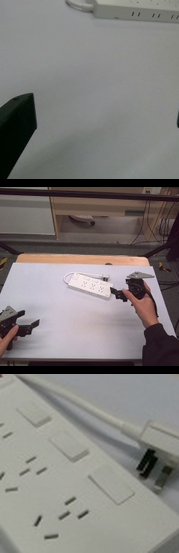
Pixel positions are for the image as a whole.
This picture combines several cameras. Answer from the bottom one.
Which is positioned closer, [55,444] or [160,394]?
[55,444]

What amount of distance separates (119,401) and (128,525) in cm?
14.2

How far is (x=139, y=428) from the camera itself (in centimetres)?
27.3

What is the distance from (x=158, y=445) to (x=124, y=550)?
0.076 meters

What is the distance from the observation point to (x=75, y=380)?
1.163ft

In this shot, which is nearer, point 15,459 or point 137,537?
point 137,537

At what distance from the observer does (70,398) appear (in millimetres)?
307

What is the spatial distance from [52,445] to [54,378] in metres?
0.116

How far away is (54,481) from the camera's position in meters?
0.242

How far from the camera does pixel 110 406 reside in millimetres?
326

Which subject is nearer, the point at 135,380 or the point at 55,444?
the point at 55,444

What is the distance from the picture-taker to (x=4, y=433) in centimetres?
27.5

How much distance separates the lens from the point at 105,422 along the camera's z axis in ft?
0.947

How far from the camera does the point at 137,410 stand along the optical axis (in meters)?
0.322

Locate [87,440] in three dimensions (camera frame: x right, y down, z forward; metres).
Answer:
(-0.002, -0.016, 0.265)

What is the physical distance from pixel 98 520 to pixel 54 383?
0.148 m

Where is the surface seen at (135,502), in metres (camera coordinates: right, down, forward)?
(0.027, 0.023, 0.228)
